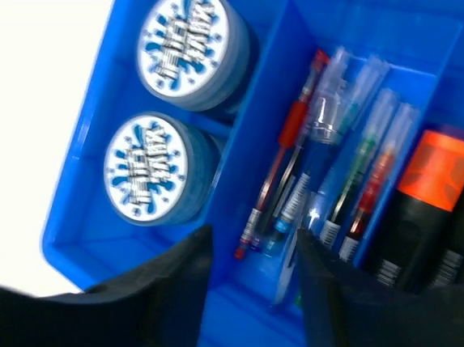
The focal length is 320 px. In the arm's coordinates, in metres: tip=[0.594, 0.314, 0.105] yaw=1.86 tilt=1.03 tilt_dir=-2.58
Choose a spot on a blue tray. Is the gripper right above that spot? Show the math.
Blue tray: pixel (454, 84)
Going straight down, the gripper lands at: (296, 230)
Offset right in the image ≈ 0.093 m
Offset up in the image ≈ 0.081 m
Image right, in the arm's axes = (cos(yaw), sin(yaw)) = (cos(1.86), sin(1.86)) = (-0.285, 0.958)
Image up, in the arm's axes = (-sin(yaw), cos(yaw)) = (-0.958, -0.285)
Move = offset right × image right + offset up × image up = 0.093 × (-0.285, 0.958) + 0.081 × (-0.958, -0.285) = (-0.104, 0.066) m
Target = tip + move = (0.594, 0.314) + (-0.104, 0.066) = (0.490, 0.380) m
Distance to move = √((-0.104)² + 0.066²) = 0.123 m
Lined up (within 0.02 m)? 0.123 ≥ 0.02, so no
